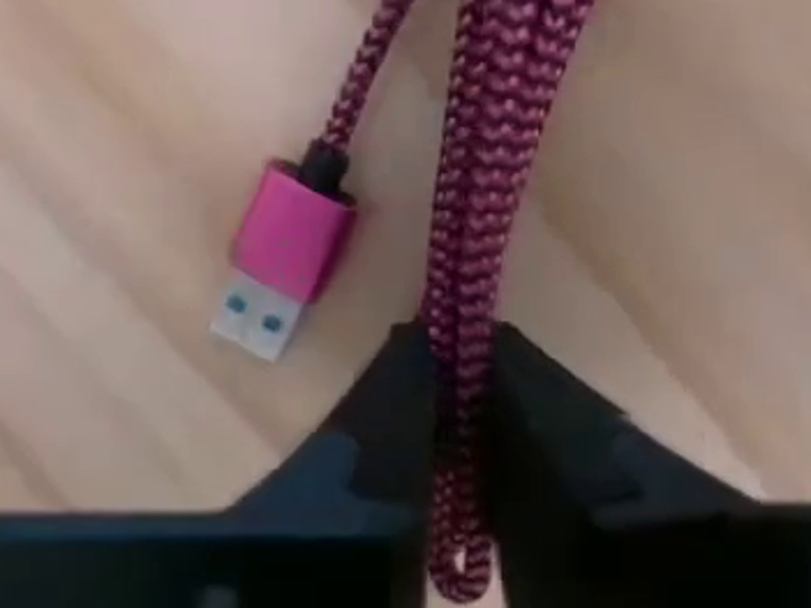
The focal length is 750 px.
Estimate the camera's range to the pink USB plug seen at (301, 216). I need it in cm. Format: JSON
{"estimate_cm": 9.5}
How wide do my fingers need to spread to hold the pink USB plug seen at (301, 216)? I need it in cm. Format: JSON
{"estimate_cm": 1.3}
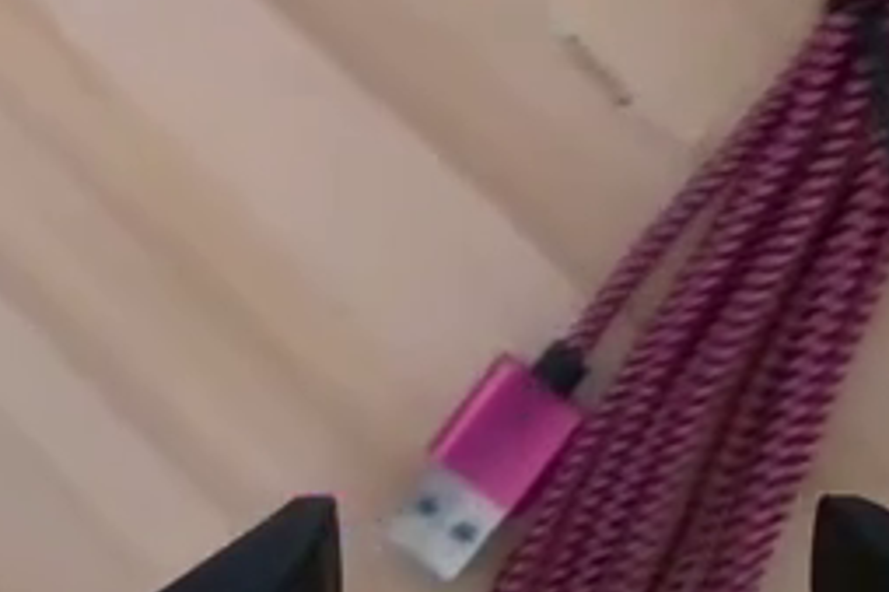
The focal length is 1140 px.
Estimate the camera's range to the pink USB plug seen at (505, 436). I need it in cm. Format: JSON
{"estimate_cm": 14.7}
